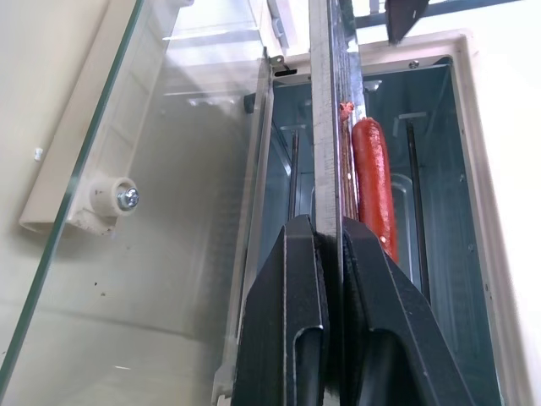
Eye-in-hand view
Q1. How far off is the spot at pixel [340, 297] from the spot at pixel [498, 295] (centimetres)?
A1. I get 14.1 centimetres.

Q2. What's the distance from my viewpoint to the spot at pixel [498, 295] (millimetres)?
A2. The spot at pixel [498, 295] sits about 164 millimetres away.

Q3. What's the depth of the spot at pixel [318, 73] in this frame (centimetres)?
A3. That's 9.0 centimetres.

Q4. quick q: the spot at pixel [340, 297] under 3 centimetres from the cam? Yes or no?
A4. No

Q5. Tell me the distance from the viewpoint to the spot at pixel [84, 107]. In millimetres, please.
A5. Close to 157 millimetres.

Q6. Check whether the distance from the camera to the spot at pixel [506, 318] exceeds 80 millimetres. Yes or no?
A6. Yes

